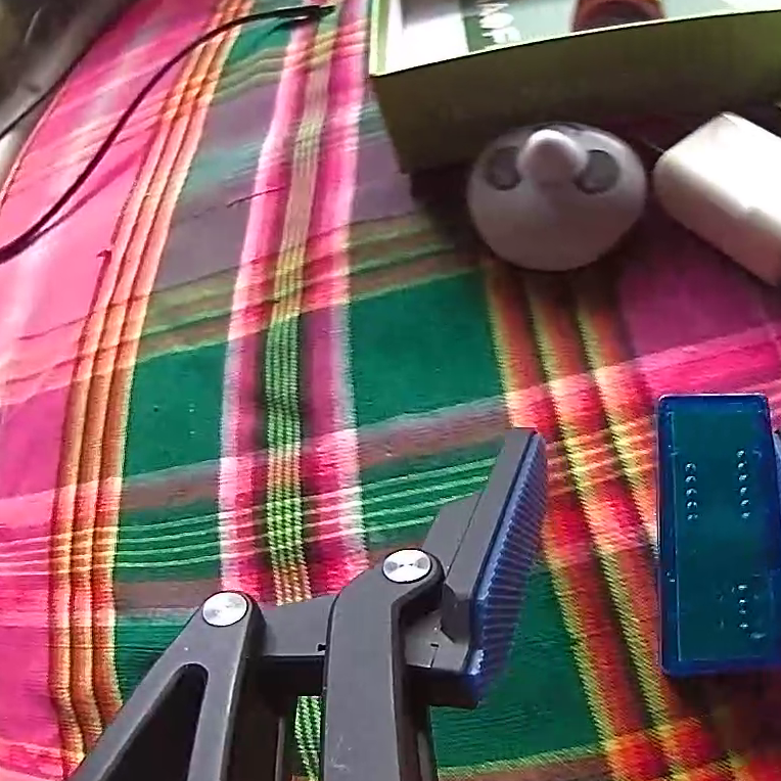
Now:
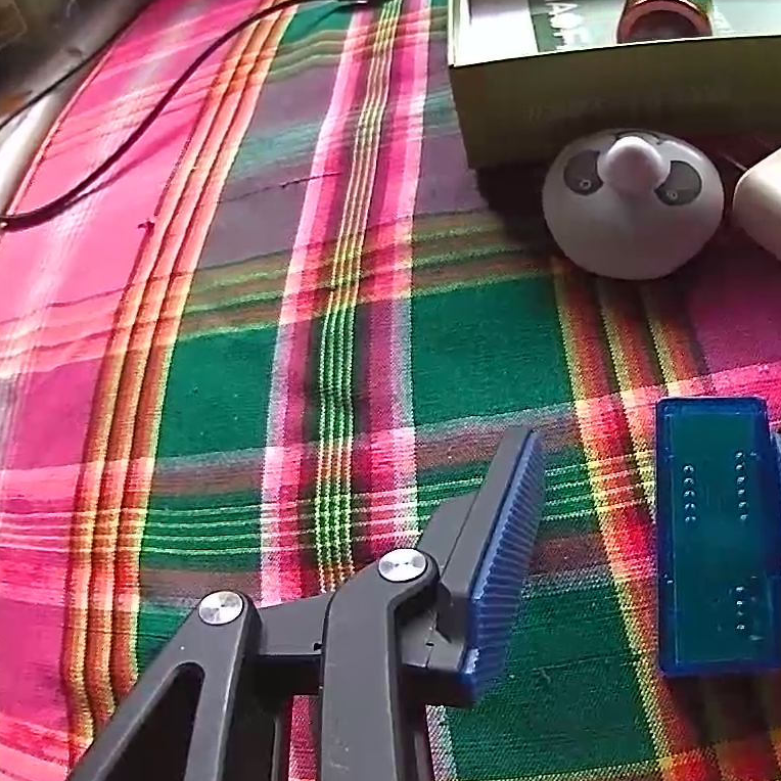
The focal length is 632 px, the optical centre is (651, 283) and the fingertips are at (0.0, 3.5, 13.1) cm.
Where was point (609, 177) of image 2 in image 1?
[528, 171]
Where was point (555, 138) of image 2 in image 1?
[479, 137]
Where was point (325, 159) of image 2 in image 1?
[267, 176]
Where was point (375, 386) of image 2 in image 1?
[318, 392]
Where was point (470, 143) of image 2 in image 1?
[400, 148]
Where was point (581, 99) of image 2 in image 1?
[505, 96]
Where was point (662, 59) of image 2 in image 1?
[584, 50]
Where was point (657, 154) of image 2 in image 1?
[574, 145]
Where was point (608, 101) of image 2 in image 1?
[532, 96]
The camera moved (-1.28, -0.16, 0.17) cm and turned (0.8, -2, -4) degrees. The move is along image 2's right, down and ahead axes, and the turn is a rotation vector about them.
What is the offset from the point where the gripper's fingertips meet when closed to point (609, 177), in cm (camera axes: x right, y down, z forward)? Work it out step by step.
Same point in image 1: (528, 171)
Lens distortion: small
Corrected for the turn = (528, 171) rotated by (-0.8, 2, 4) degrees = (559, 173)
Shift in x = 559 - 609 = -50 px
Pixels from centre = 559 - 651 = -92 px
Depth = (focal length * move right - pixels from centre * move ahead) / shift = (632 * (-1.28) - (-92) * 0.17) / (-50) = (-808.96 - (-15.64)) / (-50) = -793.32 / (-50) = 15.9 cm
Right of the camera = (x - centre x) * depth / focal length = (609 - 651) * 15.9 / 632 = -1.1 cm
Down from the camera = (y - centre y) * depth / focal length = (177 - 283) * 15.9 / 632 = -2.7 cm
Offset = (right, down, depth) - fingertips = (-1.1, -2.7, 15.9) - (0.0, 3.5, 13.1) = (-1.1, -6.2, 2.8) cm
If I closed now, would that point be between the fingertips? no
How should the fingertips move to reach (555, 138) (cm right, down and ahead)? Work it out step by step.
Same point in image 1: (479, 137)
Lens distortion: too large to triangulate
Estimated depth ~ 17.8 cm
Right of the camera ~ -2.8 cm
Down from the camera ~ -4.2 cm
Offset = (right, down, depth) - fingertips = (-2.8, -4.2, 17.8) - (0.0, 3.5, 13.1) = (-2.8, -7.7, 4.7) cm
If I closed now, would that point be between the fingertips? no
